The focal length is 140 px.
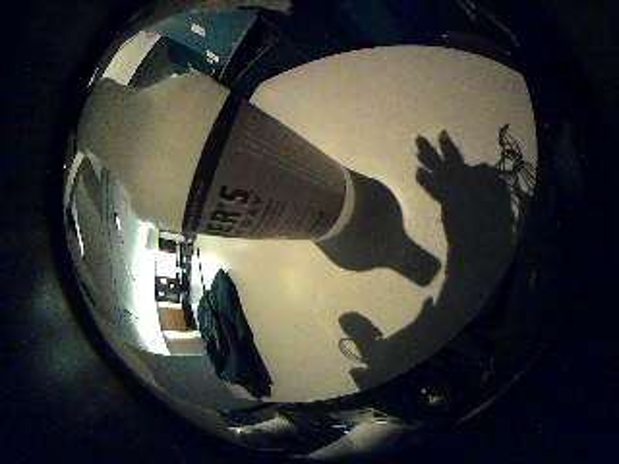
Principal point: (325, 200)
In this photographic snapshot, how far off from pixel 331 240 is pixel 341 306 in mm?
62

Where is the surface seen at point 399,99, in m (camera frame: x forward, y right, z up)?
(0.125, 0.073, 0.099)

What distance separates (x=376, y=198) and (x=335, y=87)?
181mm

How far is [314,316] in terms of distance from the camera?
12.2 cm

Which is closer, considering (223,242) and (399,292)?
(399,292)

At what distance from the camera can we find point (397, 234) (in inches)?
4.02

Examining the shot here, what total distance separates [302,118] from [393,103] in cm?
14.1

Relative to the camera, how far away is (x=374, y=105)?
142 mm

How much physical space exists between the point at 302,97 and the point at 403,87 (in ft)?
0.600

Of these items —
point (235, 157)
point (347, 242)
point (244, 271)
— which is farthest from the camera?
point (244, 271)

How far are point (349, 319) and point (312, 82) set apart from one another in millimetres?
359

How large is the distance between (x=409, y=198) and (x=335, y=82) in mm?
208

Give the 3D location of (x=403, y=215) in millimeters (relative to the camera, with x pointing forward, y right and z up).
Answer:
(103, 56, -15)

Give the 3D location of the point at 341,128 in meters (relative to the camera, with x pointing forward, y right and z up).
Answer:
(0.161, 0.014, 0.078)

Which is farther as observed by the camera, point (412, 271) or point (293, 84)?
point (293, 84)

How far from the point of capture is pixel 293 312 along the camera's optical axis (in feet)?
0.453

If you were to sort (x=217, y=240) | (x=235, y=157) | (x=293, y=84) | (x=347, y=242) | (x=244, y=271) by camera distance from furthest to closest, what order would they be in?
1. (x=217, y=240)
2. (x=293, y=84)
3. (x=244, y=271)
4. (x=347, y=242)
5. (x=235, y=157)

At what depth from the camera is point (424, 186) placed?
98mm

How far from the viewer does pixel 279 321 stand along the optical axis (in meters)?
0.146

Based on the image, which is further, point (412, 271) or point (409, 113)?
point (409, 113)

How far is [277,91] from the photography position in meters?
0.334

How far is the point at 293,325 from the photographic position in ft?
0.437

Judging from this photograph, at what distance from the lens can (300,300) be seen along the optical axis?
13.6cm
